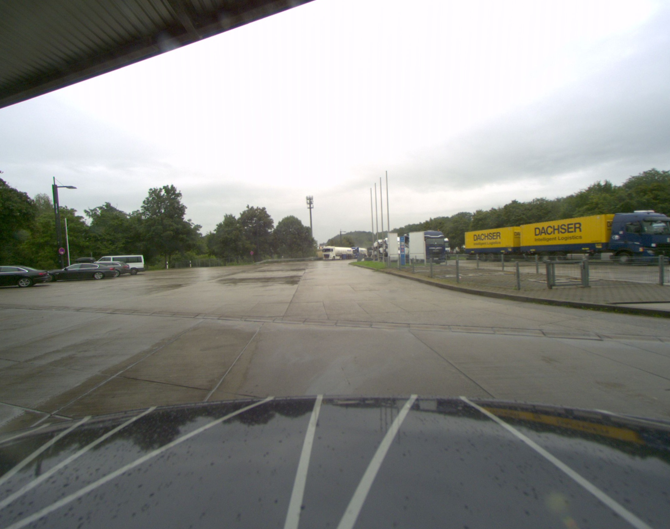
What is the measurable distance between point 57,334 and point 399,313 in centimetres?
827

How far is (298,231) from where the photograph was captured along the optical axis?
63.7 m

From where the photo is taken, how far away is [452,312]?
300 inches

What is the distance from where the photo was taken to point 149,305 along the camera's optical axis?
9.40 m

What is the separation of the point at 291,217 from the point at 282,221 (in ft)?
8.00

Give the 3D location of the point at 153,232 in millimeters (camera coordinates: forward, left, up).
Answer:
(38531, 26151, 4583)

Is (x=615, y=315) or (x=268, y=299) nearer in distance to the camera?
(x=615, y=315)

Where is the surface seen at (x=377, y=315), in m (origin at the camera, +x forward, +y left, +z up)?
(7.41, -1.08, -1.33)

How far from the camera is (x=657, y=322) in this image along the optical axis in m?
6.07

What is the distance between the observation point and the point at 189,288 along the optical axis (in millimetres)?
14568

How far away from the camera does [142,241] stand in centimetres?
4066

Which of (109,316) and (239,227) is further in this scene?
(239,227)

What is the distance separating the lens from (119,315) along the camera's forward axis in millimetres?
7962

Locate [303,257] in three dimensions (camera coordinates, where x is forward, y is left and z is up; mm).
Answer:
(72098, 8463, 1940)

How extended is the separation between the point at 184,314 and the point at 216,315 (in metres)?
0.98

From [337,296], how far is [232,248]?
49202 millimetres

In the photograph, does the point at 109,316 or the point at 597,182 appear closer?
the point at 109,316

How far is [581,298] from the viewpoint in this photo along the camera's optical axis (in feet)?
27.1

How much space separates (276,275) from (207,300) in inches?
485

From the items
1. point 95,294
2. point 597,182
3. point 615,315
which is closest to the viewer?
point 615,315

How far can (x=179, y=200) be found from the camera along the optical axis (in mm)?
41609

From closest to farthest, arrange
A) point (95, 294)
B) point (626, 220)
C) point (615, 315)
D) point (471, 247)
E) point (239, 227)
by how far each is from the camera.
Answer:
point (615, 315)
point (95, 294)
point (626, 220)
point (471, 247)
point (239, 227)

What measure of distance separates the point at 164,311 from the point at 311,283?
8115mm
